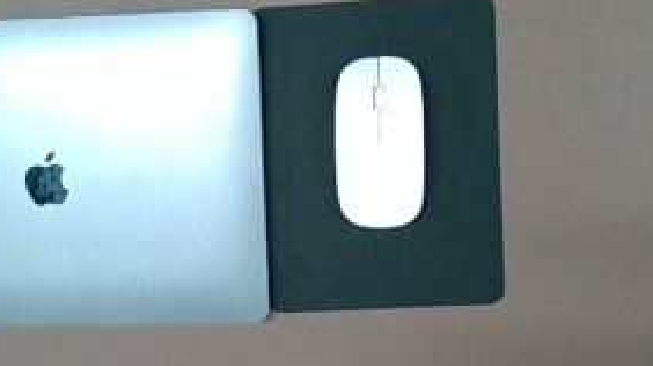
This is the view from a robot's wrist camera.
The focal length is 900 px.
The longest side of the white mouse at 378,89 is approximately 11.4 cm.
The white mouse at 378,89 has a width of 5.8 cm.
The depth at the white mouse at 378,89 is 59.0 cm.
